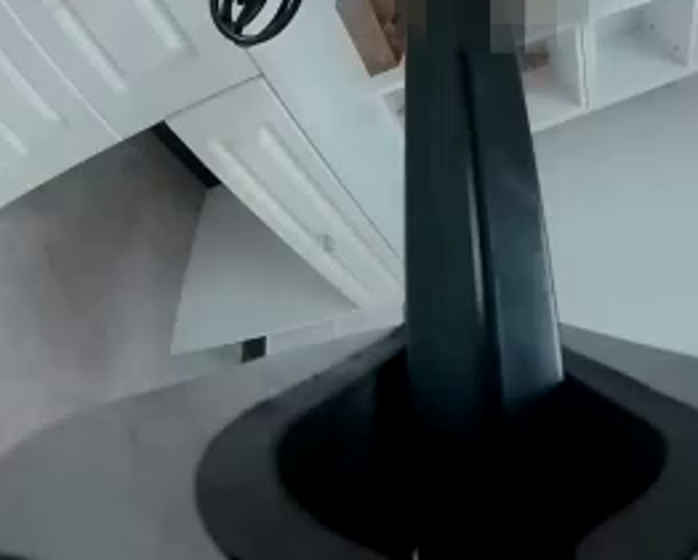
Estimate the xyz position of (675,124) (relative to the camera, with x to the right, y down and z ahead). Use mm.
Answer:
(1080, -447, 986)

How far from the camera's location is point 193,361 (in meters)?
1.278

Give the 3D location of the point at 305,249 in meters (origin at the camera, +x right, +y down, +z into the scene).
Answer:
(-0.074, -0.050, 0.705)

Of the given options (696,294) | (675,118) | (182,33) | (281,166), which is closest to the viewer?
(182,33)

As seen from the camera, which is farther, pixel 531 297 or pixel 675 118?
pixel 675 118

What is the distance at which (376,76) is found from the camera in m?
0.841

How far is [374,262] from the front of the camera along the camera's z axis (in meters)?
0.758

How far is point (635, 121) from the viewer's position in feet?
3.487

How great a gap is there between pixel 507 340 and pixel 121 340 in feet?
3.890

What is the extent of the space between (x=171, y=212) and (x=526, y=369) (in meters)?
1.339

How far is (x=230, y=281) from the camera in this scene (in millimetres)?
1202

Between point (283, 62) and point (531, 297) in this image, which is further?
point (283, 62)

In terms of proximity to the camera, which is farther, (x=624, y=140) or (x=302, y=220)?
(x=624, y=140)

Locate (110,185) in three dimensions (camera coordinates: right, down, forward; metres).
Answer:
(-0.664, -0.215, 1.071)

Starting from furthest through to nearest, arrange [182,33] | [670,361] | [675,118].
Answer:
[675,118]
[182,33]
[670,361]

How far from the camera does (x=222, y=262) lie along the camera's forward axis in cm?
124.6

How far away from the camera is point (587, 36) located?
26.24 inches

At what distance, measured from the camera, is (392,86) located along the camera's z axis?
80.2 cm

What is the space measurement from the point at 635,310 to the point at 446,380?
1.078 m

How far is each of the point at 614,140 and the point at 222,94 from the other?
48.60 inches

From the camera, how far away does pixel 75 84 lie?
0.412 m

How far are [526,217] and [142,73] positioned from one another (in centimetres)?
46.8

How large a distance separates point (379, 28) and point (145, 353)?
1.034 metres
